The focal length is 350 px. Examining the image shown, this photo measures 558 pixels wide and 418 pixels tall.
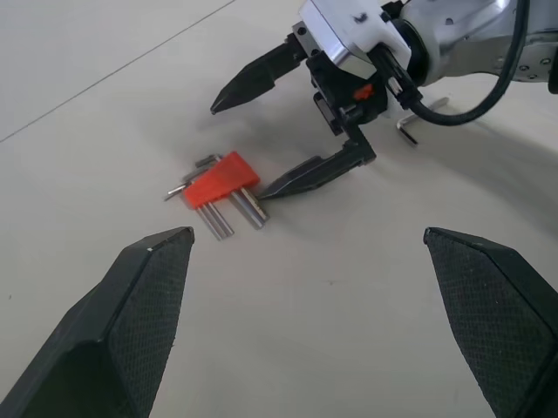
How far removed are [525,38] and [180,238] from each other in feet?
0.683

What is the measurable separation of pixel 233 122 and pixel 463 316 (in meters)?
0.226

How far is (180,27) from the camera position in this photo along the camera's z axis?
0.332 meters

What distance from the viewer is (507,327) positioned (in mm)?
67

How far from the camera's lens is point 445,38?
20.4 centimetres

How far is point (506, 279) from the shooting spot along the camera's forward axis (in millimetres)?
68

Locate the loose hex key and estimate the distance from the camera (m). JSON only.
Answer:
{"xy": [406, 132], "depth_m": 0.281}

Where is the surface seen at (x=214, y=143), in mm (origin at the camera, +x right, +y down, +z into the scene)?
(-49, -52, 259)

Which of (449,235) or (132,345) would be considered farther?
(449,235)

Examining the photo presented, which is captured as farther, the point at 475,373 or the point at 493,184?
the point at 493,184

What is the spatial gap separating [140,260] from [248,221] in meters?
0.156

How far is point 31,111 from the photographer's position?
258 millimetres

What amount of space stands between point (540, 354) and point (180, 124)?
25.7 centimetres

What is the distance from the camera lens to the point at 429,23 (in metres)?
0.205

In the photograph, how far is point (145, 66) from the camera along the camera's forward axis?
296 mm

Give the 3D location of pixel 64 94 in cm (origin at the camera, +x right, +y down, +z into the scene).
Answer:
(-17.0, -9.4, 27.0)

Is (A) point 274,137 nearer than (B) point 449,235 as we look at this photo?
No

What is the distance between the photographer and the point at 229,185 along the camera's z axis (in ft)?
0.779
